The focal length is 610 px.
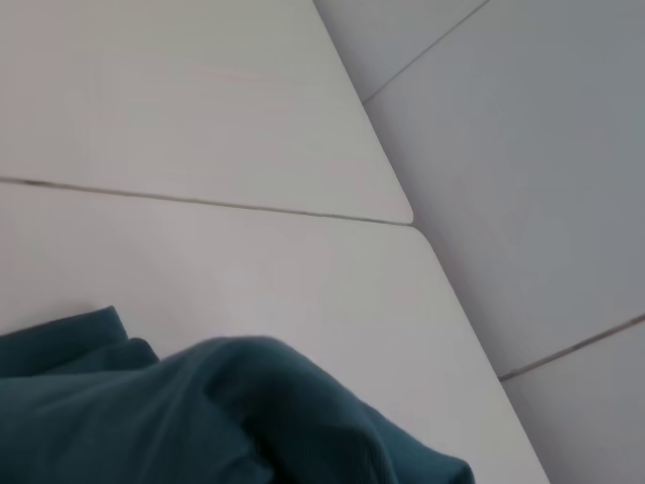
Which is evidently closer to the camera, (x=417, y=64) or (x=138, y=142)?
(x=138, y=142)

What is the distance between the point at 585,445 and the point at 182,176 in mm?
498

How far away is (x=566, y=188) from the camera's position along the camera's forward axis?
65.4 cm

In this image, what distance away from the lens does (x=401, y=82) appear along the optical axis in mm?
772

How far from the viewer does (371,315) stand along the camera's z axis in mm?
547

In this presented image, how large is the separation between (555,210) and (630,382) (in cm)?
18.9

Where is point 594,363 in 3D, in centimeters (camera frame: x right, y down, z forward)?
(28.7, 12.1, 64.1)

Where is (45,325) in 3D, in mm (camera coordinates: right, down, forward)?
(-129, 38, 296)

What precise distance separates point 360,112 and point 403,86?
63 millimetres

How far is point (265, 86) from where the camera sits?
0.62 meters

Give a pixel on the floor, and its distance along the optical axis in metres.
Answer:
(523, 151), 0.681 metres

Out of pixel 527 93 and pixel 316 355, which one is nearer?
pixel 316 355

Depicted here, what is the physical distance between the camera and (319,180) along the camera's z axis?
60.4cm

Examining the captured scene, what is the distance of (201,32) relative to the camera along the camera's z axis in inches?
22.69

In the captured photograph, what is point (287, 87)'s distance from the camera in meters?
0.65

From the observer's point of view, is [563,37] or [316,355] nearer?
[316,355]

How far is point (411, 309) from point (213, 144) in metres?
0.25

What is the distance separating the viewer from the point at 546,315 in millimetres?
669
